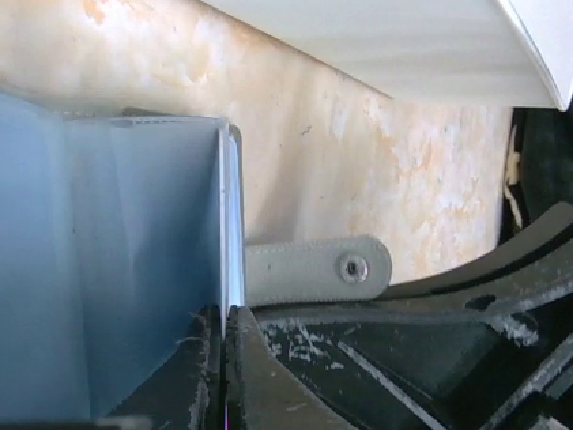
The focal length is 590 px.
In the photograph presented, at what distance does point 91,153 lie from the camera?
0.129 m

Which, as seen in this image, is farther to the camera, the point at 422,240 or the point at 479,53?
the point at 422,240

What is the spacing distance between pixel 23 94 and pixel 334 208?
0.170 m

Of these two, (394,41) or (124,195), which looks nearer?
(124,195)

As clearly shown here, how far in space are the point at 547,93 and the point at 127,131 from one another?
18.8 cm

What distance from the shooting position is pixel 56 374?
0.125m

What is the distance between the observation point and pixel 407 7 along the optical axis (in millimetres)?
156

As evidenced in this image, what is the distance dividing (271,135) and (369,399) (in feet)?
0.323

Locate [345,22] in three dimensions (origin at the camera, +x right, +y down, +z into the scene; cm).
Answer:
(1.6, -5.5, 17.2)

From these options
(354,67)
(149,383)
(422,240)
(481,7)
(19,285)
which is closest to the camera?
(149,383)

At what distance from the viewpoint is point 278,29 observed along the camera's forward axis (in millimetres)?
187

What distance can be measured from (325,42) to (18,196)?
0.392 feet

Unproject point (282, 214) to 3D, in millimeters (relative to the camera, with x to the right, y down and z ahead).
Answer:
(-2, 0, 232)

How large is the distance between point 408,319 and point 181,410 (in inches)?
4.59

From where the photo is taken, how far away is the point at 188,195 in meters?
0.132

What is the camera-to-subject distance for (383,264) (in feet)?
0.641

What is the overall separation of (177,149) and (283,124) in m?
0.098

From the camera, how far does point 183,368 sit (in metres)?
0.098

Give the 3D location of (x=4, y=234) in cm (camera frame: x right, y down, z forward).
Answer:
(-5.6, 0.4, 11.1)

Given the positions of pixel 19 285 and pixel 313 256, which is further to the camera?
pixel 313 256

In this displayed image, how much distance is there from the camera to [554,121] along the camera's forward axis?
586 millimetres

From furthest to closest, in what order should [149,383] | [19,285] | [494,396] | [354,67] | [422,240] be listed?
[422,240], [354,67], [494,396], [19,285], [149,383]

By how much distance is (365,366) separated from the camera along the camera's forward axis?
190mm
